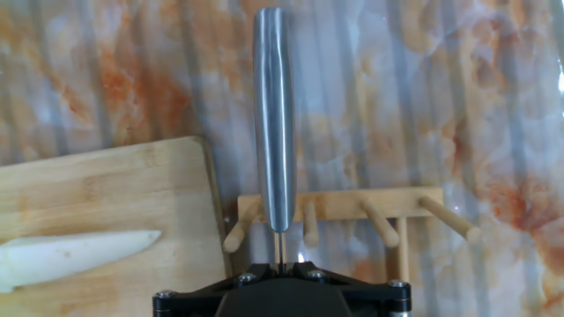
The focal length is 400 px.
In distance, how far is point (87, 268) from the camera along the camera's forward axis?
30.6cm

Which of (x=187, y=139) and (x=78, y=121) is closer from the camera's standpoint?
(x=187, y=139)

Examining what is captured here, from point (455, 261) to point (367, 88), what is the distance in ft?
0.51

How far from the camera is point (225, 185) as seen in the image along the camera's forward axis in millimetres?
325

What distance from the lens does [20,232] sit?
12.58 inches

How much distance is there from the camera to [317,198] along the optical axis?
309 mm

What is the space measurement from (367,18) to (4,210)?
0.33 meters

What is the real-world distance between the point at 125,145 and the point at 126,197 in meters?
0.04

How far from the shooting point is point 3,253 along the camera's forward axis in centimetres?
28.8

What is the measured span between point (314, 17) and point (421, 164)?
0.467 ft

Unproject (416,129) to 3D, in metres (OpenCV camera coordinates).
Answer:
(0.102, -0.028, 0.312)

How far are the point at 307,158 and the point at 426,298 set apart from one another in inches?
5.89

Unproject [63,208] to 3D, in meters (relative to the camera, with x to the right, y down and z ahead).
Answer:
(-0.176, 0.035, 0.316)

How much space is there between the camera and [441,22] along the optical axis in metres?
0.30

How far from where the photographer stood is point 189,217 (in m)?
0.31

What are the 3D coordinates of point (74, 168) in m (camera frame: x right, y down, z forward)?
(-0.166, 0.003, 0.314)

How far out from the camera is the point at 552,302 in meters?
0.32

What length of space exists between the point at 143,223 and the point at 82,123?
98 mm

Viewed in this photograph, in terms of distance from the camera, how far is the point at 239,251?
32.9 centimetres
